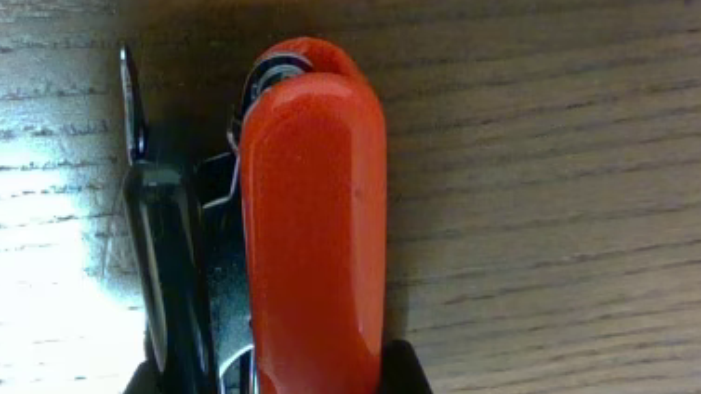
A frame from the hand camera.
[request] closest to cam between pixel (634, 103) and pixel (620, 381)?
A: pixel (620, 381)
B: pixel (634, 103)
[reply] B
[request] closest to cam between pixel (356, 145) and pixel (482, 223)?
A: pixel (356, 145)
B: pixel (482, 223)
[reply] A
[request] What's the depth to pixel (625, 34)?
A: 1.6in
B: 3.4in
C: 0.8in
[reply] B
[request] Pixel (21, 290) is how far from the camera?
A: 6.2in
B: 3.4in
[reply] B
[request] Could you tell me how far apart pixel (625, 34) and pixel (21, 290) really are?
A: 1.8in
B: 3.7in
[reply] B
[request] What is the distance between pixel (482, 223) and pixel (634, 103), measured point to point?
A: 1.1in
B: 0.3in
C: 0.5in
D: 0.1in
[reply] A
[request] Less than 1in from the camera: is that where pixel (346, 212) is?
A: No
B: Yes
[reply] A
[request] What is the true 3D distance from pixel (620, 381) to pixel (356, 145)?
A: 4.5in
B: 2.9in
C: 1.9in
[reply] B
